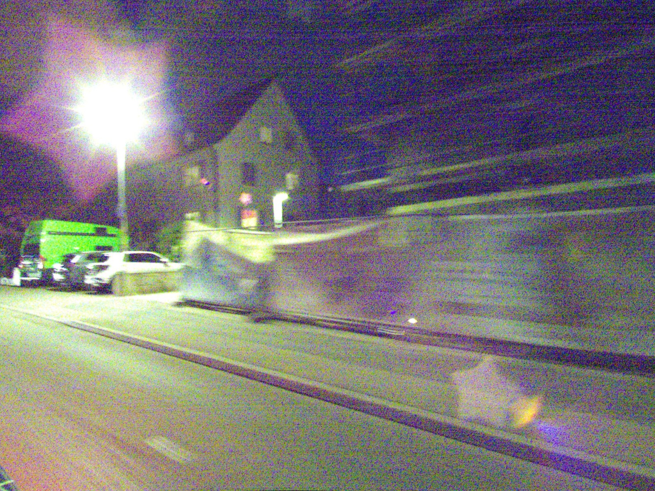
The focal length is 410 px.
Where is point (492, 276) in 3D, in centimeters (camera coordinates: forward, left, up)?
(595, -231, -43)

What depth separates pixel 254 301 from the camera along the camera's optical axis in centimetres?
881

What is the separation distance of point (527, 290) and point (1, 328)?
33.1ft

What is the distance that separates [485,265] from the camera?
19.7 feet

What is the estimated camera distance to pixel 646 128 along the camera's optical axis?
8.80 meters

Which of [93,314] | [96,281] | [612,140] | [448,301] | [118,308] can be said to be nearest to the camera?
[448,301]

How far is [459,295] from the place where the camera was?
6143 millimetres

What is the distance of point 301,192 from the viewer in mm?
28553

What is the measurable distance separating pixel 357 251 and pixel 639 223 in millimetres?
3786

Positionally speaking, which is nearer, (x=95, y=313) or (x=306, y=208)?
(x=95, y=313)

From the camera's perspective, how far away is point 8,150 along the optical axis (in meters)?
25.2

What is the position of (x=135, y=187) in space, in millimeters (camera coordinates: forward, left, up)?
(28965, 14071, 4159)

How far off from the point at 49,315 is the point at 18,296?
7226mm

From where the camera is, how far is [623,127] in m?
9.81

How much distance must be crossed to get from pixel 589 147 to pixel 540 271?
18.1 feet

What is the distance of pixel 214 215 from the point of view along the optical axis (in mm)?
23216

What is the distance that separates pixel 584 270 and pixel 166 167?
25.8m

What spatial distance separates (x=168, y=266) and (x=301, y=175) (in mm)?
14336

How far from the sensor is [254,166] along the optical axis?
25176 millimetres

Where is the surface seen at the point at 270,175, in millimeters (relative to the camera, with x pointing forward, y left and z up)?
(26163, 3728, 4372)

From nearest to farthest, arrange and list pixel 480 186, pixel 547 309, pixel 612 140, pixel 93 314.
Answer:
pixel 547 309 → pixel 612 140 → pixel 93 314 → pixel 480 186

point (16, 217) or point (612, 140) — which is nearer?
point (612, 140)
